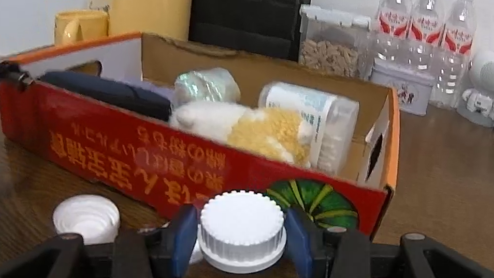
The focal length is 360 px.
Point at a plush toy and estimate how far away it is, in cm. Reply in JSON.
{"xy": [274, 133], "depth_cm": 25.0}
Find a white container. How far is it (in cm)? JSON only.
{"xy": [411, 85], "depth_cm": 52.0}
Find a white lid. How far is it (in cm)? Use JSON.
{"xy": [242, 238], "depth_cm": 13.1}
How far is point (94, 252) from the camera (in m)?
0.089
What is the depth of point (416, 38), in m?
0.564
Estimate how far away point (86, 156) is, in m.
0.239
